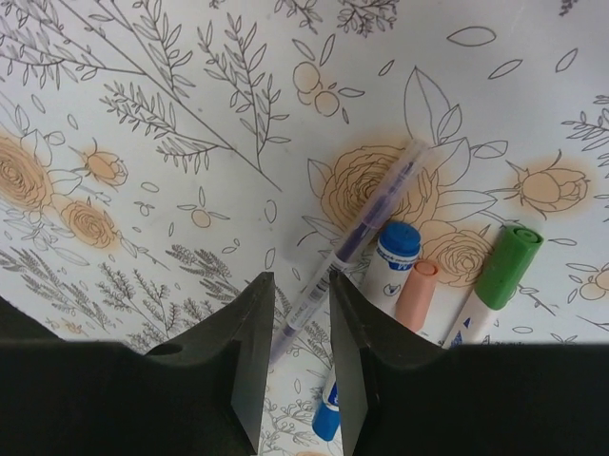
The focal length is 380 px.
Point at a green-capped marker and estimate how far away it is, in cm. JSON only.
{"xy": [502, 266], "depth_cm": 13.1}
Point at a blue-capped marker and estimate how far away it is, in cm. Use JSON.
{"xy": [395, 249], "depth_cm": 13.3}
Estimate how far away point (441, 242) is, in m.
0.142
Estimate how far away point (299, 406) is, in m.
0.227
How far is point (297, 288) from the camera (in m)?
0.173
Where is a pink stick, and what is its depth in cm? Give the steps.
Pixel: (416, 294)
Edge pixels: (402, 289), (431, 299)
Size in the image = √((431 - 402)² + (299 - 289)²) = 31 px
True size ≈ 1.2 cm
Depth = focal length × true size / size in the image = 380 × 1.2 / 31 = 14.7 cm
